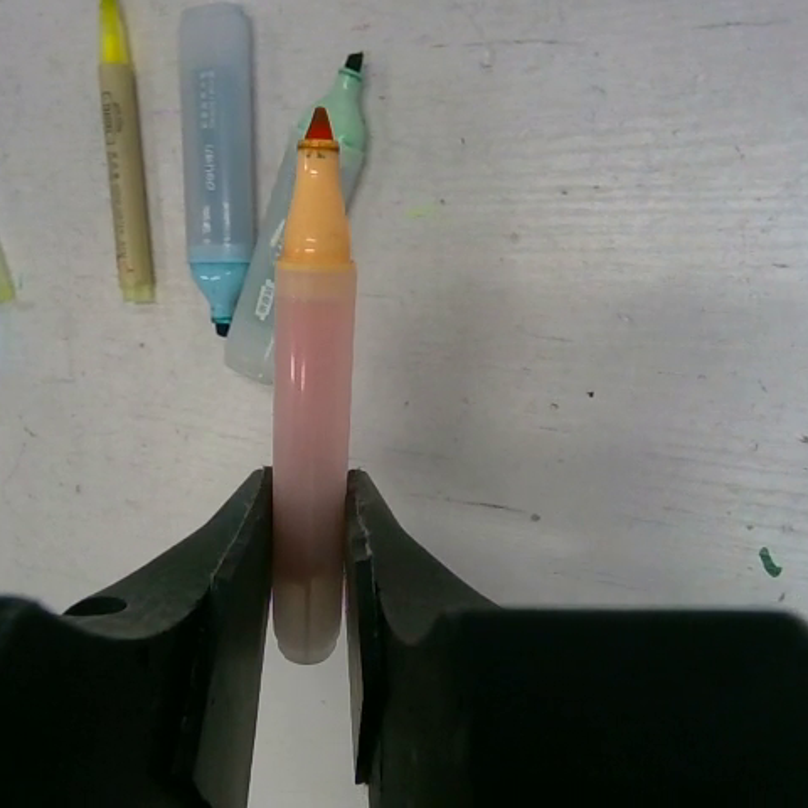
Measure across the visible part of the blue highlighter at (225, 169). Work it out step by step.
Actual size ≈ 2.2 cm
Edges: (183, 171), (250, 168)
Size in the image = √((250 - 183)² + (171 - 168)²) = 67 px
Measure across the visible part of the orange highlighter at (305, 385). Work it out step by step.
Actual size ≈ 1.5 cm
Edges: (275, 385), (350, 387)
Size in the image = √((350 - 275)² + (387 - 385)²) = 75 px
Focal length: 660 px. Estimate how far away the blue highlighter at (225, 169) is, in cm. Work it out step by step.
Depth = focal length · actual size / size in the image = 660 · 2.2 / 67 = 21.7 cm
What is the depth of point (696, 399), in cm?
17.7
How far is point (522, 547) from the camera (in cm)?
20.3
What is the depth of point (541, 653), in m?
0.03
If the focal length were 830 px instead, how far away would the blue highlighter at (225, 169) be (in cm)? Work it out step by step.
Depth = focal length · actual size / size in the image = 830 · 2.2 / 67 = 27.3 cm
